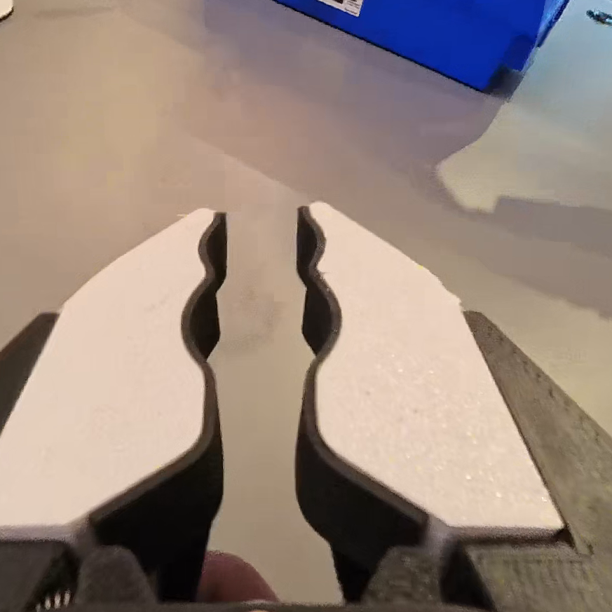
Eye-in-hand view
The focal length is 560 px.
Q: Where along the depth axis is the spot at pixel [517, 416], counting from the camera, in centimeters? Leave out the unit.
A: 7.9
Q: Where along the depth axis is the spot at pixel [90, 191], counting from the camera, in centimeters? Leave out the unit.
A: 27.1
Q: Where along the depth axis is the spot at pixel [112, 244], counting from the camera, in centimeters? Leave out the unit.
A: 25.3
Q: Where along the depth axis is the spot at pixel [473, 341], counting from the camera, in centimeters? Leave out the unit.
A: 9.1
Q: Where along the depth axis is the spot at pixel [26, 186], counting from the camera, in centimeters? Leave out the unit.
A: 26.3
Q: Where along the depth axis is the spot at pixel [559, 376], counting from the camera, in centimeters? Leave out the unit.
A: 26.8
